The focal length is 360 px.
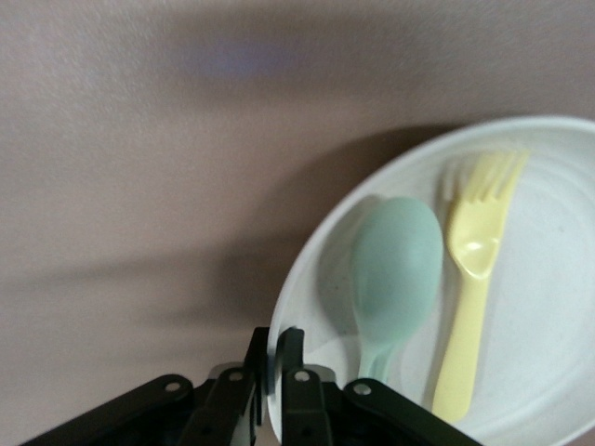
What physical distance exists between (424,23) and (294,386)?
0.130 metres

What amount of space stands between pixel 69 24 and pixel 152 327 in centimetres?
12.4

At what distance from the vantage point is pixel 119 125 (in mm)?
129

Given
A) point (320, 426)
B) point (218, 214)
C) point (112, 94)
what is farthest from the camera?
point (218, 214)

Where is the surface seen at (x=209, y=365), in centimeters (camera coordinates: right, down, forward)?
(-4.6, 7.0, 18.1)

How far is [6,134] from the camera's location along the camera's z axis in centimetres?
12.7

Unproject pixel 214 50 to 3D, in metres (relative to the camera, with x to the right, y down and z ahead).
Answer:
(-0.029, -0.060, 0.122)

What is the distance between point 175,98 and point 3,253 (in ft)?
0.316

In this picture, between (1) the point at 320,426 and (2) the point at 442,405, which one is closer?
(1) the point at 320,426

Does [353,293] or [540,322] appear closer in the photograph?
[353,293]

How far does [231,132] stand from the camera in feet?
0.442

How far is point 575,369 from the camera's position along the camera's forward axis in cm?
19.6

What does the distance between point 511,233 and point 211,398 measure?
0.142 meters

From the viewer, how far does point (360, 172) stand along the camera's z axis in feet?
0.484

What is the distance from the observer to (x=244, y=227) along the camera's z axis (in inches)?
5.99

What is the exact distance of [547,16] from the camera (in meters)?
0.129

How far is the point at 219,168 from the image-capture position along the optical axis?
140 mm
